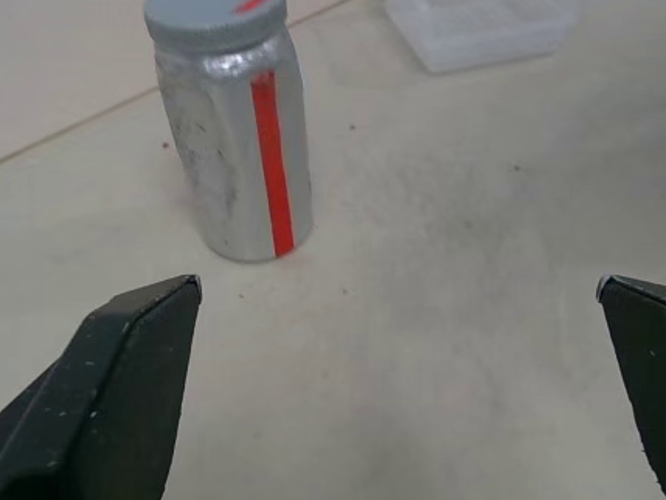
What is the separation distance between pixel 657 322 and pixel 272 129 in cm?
16.4

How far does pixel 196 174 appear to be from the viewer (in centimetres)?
24.1

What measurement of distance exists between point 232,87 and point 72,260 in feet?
0.401

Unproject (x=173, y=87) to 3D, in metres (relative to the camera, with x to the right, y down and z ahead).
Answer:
(-0.055, -0.056, 0.214)

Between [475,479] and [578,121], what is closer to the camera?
[475,479]

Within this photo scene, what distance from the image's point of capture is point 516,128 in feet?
1.066

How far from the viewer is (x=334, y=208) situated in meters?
0.291

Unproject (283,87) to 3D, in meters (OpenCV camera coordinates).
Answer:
(-0.017, -0.058, 0.218)

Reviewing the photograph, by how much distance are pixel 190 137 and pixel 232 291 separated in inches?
2.71

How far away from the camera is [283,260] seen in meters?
0.271

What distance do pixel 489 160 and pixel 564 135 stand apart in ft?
0.149

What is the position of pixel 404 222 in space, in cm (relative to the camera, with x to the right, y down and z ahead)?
(3.3, -1.2, 28.2)

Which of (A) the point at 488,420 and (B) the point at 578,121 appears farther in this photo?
(B) the point at 578,121

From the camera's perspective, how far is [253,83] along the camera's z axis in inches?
8.22

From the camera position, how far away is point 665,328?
8.4 centimetres

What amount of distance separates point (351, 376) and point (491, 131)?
166 millimetres

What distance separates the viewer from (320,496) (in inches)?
7.70

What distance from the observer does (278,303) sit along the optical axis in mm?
255

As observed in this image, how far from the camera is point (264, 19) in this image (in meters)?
0.200

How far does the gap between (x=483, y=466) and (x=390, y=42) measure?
0.280 metres
